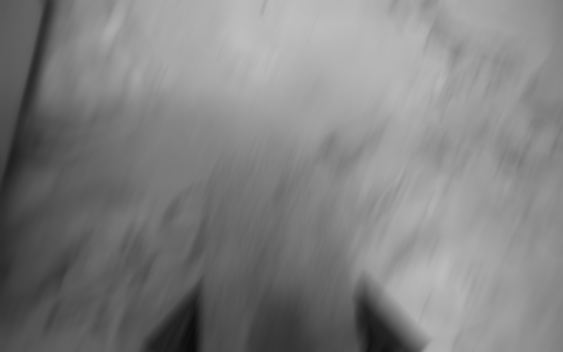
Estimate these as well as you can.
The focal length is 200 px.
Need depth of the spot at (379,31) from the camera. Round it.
13 centimetres.
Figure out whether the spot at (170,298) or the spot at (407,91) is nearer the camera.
The spot at (170,298).
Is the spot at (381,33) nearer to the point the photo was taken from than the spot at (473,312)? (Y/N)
N.
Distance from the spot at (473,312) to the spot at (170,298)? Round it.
16 centimetres.
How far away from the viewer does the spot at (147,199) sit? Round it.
11 centimetres.
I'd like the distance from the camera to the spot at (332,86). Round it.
12 centimetres.
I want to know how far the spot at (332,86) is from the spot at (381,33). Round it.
5 centimetres.
